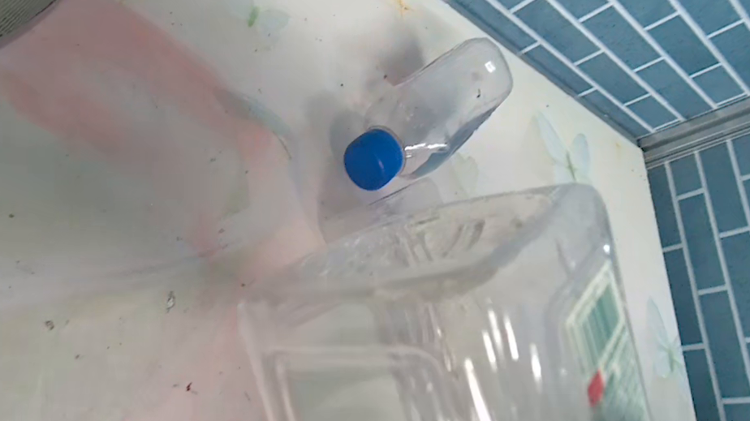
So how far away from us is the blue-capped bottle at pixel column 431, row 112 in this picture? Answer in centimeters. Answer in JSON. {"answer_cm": 33.8}
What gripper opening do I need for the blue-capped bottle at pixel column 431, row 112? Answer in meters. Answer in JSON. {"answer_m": 0.054}
